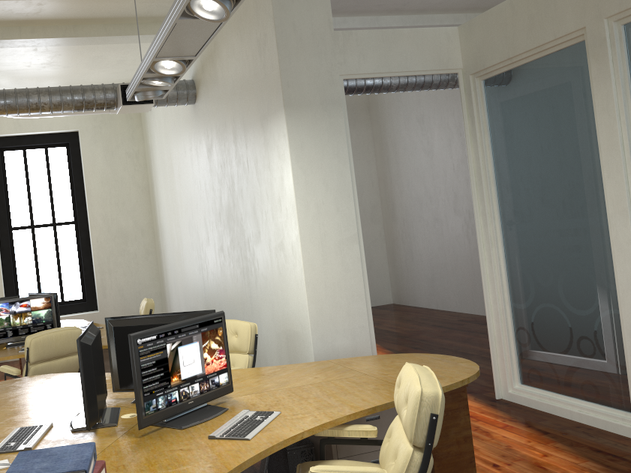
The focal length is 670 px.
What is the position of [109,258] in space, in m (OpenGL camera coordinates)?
(-3.70, -0.41, -11.64)

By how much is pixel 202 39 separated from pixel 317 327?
2.80 m

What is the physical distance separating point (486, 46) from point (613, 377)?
2.85 m

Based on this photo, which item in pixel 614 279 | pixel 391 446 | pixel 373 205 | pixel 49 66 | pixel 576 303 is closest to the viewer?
pixel 391 446

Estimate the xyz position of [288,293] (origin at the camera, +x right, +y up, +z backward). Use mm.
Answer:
(-249, -512, -6032)

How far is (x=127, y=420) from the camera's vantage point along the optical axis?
380 cm

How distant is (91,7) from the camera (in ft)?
23.0

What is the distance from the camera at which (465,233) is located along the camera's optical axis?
11.5m

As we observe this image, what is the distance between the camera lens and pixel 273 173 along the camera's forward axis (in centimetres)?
604

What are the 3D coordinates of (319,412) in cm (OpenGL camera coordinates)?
(1, -96, -369)

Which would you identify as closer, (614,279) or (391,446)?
(391,446)

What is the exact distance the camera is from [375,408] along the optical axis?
374 cm

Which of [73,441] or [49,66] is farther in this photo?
[49,66]

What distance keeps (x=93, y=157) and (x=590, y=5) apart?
881 centimetres

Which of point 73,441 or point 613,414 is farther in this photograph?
point 613,414

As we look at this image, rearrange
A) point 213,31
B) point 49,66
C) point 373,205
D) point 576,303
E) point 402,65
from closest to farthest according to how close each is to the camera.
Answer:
point 213,31 → point 576,303 → point 402,65 → point 49,66 → point 373,205

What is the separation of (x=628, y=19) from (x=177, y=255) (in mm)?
7126

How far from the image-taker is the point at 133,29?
7765 millimetres

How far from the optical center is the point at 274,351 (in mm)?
6543

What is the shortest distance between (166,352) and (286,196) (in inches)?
96.6

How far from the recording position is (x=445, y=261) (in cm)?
1210

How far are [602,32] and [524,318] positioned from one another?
7.99 feet

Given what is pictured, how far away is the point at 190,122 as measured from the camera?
8.59 meters
